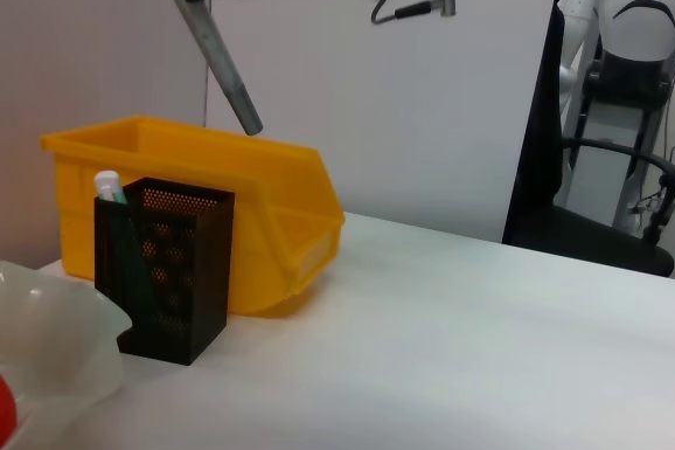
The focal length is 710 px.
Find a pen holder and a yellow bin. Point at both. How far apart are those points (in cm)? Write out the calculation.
Pen holder: at (161, 241), depth ≈ 46.5 cm
Yellow bin: at (289, 217), depth ≈ 65.6 cm
Difference across the image ≈ 6.8 cm
Depth difference = 65.6 − 46.5 = 19.1 cm
Total distance = √(difference across the image² + depth difference²) = √(6.8² + 19.1²) = 20.3 cm
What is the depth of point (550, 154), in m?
1.963
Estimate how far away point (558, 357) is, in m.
0.580
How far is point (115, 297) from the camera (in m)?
0.482
